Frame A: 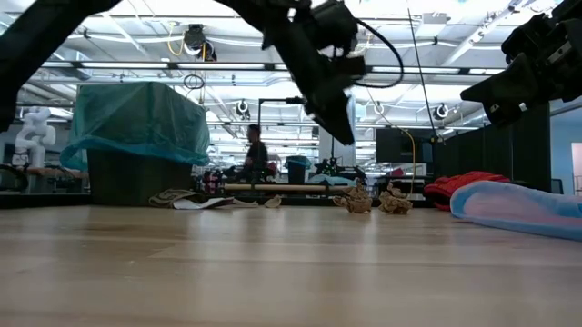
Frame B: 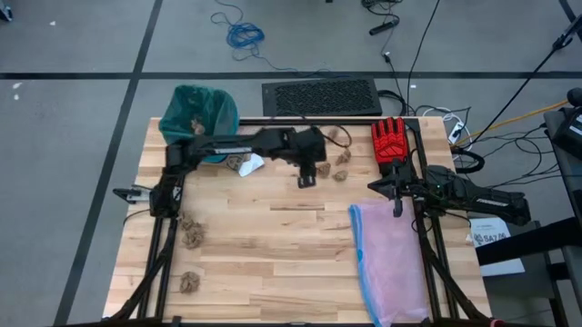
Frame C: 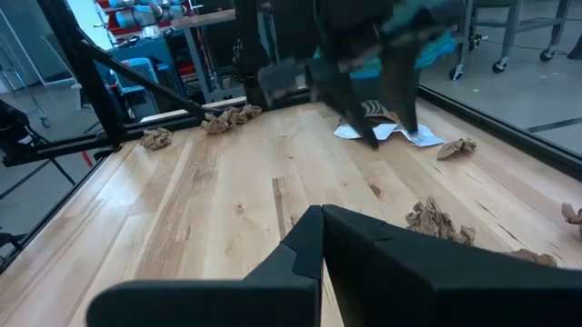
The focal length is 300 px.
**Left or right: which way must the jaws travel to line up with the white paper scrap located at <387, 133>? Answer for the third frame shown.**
Right.

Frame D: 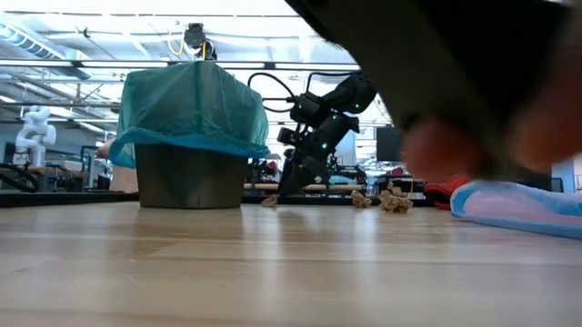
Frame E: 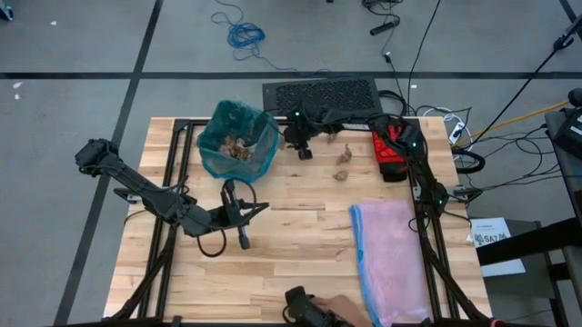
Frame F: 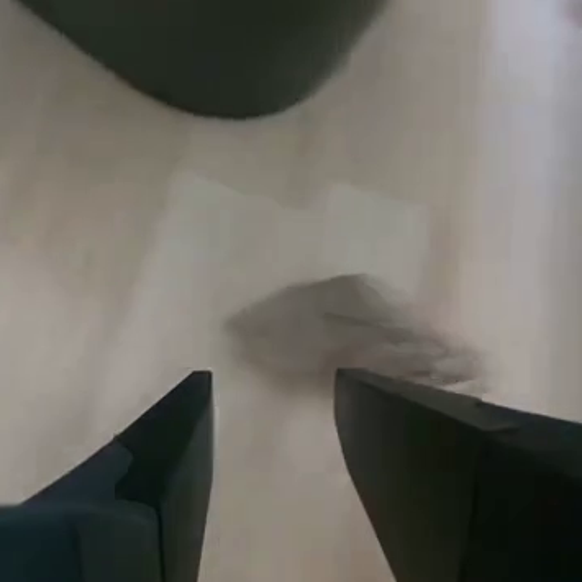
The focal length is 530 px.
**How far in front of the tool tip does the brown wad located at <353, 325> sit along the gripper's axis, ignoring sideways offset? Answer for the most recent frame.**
32 millimeters.

